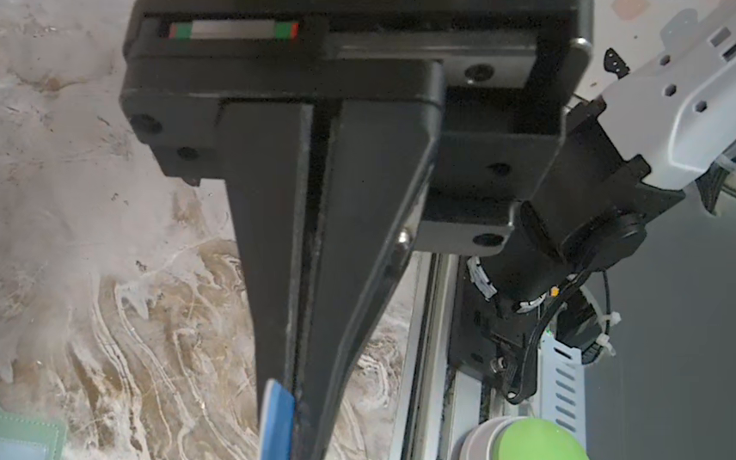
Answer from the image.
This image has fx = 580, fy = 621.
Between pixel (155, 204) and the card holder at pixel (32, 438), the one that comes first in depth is the card holder at pixel (32, 438).
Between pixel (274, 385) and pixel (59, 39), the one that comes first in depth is pixel (274, 385).
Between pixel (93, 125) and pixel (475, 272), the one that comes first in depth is pixel (93, 125).
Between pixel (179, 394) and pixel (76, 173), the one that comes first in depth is pixel (179, 394).
